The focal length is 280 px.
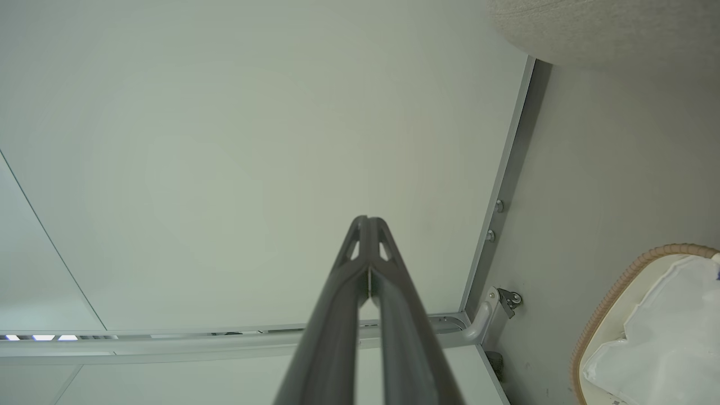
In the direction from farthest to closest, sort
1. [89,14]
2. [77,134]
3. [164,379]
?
[164,379] → [77,134] → [89,14]

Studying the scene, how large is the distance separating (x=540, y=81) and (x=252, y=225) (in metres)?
0.796

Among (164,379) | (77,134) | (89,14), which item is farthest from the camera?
(164,379)

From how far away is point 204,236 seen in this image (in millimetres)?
710

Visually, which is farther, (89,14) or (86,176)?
(86,176)

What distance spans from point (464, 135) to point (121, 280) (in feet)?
3.267

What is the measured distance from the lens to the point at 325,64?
0.566 m

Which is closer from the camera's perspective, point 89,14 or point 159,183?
point 89,14

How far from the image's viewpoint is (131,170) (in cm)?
61.3

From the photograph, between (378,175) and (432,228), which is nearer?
(378,175)

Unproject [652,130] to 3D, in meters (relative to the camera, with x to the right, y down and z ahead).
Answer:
(0.457, -0.111, 0.408)

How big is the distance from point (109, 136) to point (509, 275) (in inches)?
41.67

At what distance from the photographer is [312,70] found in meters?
0.569

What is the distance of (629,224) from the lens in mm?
450

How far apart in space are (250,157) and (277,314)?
514 mm

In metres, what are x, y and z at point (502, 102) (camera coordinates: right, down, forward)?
(0.326, -0.228, 0.625)

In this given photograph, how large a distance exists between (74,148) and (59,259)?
1.085ft

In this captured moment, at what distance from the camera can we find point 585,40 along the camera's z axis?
208 mm

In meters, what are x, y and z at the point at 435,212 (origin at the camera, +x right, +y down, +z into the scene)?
(0.208, 0.031, 0.752)

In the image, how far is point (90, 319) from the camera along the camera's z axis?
0.781 m

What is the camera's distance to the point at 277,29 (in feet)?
1.738

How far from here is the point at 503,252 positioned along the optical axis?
81.8cm

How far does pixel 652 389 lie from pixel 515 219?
0.465m
